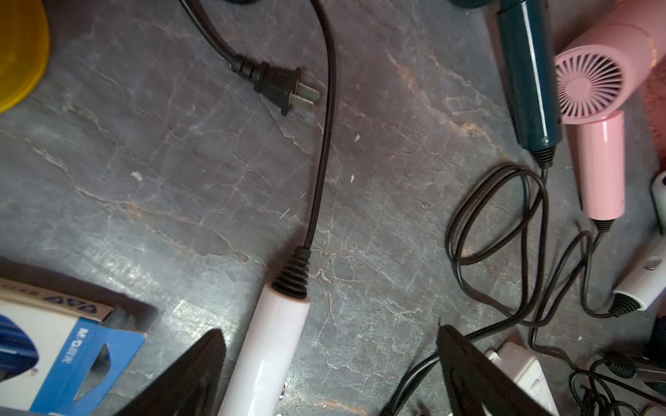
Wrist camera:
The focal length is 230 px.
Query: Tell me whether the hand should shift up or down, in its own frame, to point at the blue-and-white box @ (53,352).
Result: Down
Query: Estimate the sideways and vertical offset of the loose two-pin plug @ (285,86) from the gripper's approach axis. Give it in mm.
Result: Left: 28 millimeters, then up: 84 millimeters
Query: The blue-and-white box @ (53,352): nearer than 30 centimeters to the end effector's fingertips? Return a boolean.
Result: True
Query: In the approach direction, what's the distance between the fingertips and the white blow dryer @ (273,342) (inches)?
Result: 1.0 inches
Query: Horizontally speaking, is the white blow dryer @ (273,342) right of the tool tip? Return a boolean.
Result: False
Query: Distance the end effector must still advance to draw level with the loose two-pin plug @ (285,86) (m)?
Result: 0.099 meters
